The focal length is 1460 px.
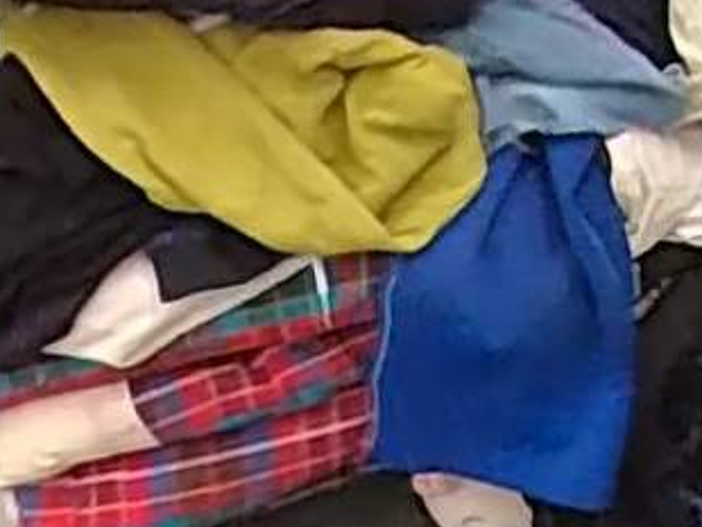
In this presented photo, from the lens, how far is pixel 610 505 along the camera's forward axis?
103.0 centimetres

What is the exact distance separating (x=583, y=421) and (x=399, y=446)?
13.4cm

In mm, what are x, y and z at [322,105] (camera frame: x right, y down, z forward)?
(-19, -105, 974)

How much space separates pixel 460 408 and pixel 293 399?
0.388 feet

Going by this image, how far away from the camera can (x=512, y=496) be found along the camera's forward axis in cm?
108.9

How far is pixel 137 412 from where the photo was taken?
104.5cm

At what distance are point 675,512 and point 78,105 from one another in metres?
0.513

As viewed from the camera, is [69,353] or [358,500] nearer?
[69,353]

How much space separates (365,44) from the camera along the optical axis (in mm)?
939

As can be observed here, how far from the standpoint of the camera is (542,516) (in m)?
1.086

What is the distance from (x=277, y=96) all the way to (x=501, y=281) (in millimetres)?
195

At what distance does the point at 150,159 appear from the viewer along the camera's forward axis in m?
0.938

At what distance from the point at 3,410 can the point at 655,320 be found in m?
0.458

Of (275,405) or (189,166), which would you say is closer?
(189,166)

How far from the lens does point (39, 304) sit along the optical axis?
100.7 cm

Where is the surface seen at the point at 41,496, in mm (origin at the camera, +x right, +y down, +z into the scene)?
(-216, 164, 1066)

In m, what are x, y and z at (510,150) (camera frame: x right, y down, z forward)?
(0.107, -0.076, 0.973)

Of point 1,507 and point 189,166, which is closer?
point 189,166

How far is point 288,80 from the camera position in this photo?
96.1cm

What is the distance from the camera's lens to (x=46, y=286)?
39.47 inches

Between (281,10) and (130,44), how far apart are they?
12.2cm
